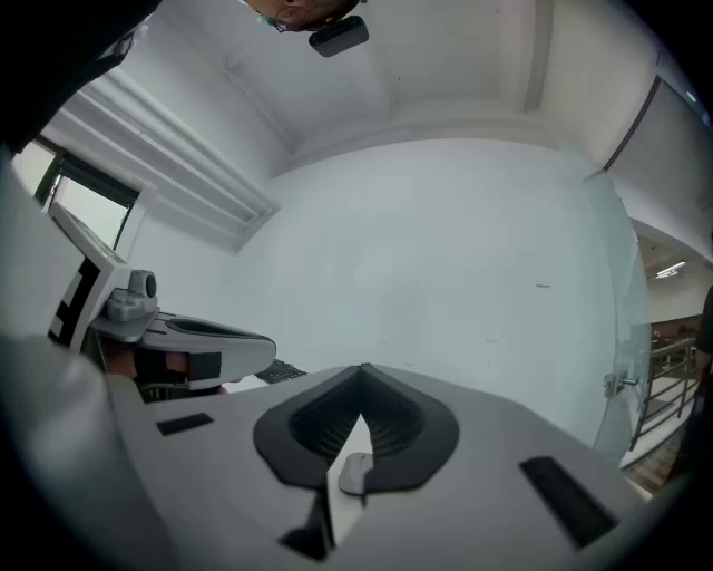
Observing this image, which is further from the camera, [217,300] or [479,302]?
[217,300]

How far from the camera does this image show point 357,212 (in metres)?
1.04

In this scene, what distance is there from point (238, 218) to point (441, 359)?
192.2cm

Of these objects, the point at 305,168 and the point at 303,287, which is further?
the point at 305,168

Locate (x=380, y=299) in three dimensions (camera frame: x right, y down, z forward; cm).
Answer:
(11.6, 8.4, 85.7)

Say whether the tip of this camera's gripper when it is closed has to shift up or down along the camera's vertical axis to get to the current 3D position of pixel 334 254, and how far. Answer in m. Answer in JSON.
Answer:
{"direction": "up", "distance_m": 0.228}

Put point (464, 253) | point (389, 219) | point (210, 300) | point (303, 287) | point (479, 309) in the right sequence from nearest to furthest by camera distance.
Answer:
point (479, 309) → point (464, 253) → point (389, 219) → point (303, 287) → point (210, 300)

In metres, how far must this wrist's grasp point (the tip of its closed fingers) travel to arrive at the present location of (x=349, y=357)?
0.81

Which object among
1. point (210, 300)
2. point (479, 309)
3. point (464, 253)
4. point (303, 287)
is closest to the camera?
point (479, 309)

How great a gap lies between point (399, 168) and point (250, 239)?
140.1cm

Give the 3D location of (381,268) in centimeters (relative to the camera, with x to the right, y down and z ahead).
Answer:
(12.7, -8.0, 89.3)

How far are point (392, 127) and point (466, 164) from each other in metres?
1.02

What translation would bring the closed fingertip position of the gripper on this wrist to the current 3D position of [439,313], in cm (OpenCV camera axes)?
(39.0, 9.1, 63.2)

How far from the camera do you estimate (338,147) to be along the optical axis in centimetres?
149.0

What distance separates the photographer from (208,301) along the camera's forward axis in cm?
124.3

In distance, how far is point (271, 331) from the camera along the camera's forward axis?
3.493ft

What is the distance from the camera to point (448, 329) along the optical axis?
707mm

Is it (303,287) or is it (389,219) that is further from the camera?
(303,287)

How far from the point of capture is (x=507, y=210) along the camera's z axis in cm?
70.3

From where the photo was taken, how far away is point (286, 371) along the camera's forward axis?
58.8cm

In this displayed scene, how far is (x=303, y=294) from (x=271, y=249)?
21.30 inches

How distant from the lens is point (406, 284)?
82.6 cm

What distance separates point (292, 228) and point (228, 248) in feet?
2.43

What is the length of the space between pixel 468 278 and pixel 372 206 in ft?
2.27

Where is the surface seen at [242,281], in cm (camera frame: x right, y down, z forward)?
(-101.0, -1.4, 130.5)

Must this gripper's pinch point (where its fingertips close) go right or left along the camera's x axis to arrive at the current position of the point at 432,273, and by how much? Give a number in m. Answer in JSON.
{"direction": "right", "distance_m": 0.377}

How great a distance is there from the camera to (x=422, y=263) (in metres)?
0.82
